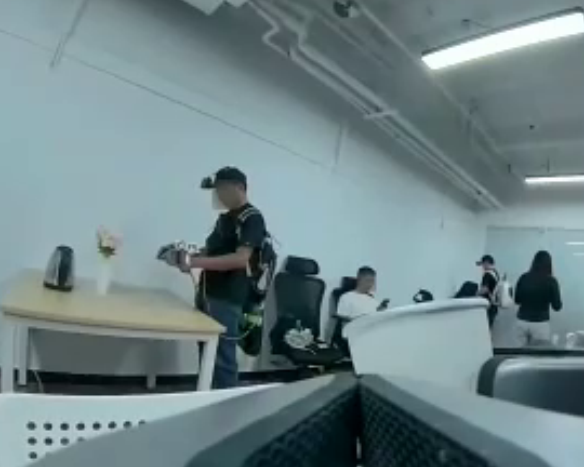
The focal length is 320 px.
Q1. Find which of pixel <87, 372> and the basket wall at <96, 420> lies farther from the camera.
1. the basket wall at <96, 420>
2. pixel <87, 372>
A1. 2. pixel <87, 372>

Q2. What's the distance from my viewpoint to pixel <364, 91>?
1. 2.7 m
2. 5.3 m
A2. 1. 2.7 m

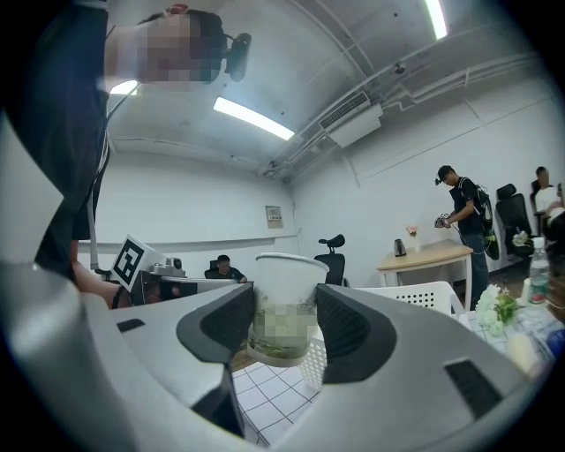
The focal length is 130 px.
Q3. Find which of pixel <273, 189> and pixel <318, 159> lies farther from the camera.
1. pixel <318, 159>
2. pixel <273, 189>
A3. 2. pixel <273, 189>

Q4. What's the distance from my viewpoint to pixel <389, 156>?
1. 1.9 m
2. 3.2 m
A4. 1. 1.9 m

